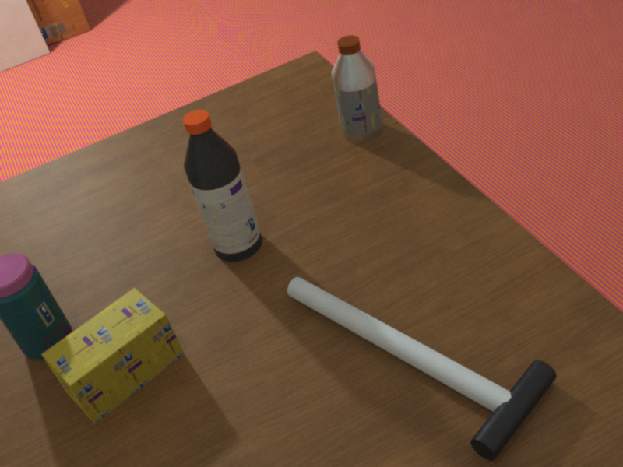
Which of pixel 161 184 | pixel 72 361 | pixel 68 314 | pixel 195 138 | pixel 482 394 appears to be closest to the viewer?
pixel 482 394

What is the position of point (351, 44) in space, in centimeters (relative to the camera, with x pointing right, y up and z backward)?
(5.4, 25.2, -102.6)

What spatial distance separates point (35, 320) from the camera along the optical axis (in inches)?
34.19

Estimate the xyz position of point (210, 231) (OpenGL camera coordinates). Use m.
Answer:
(-0.125, 0.002, -0.954)

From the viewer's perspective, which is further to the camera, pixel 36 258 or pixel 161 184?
pixel 161 184

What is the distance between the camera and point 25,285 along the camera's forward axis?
0.844 m

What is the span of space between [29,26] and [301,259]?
232.5 cm

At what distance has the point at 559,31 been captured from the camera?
2.436 metres

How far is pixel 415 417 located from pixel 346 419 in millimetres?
70

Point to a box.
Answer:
(114, 354)

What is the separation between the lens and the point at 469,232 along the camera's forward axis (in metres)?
0.942

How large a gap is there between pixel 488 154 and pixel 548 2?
0.834 meters

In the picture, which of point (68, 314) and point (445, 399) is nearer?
point (445, 399)

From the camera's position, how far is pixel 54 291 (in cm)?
99.8

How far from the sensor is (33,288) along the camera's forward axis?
852 mm

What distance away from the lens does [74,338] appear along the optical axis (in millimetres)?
831

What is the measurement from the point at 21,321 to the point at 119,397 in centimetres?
14.3

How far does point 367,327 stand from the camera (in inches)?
32.71
